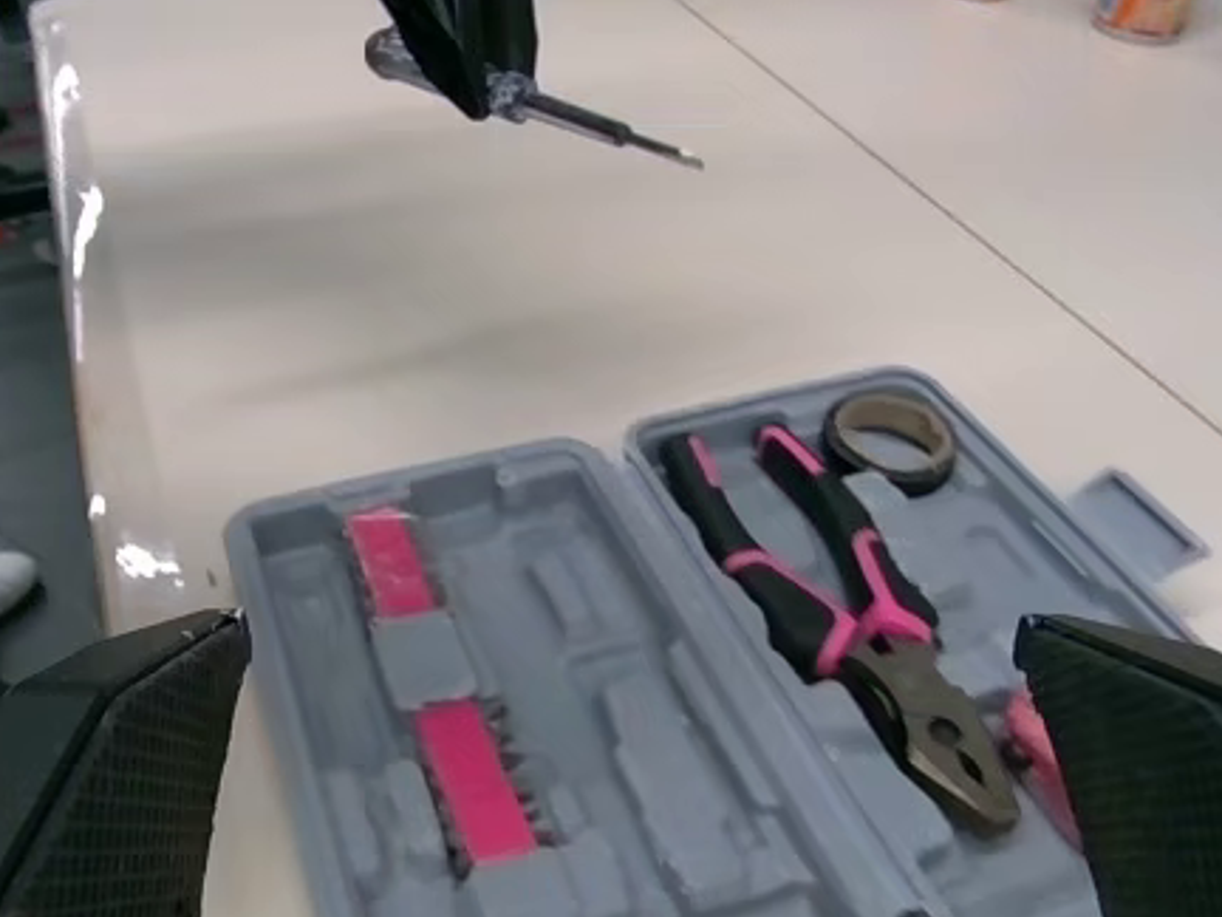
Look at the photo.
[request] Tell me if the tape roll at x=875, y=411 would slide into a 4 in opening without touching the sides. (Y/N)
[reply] Y
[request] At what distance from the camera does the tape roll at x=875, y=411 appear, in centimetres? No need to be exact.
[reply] It's 38 cm away.
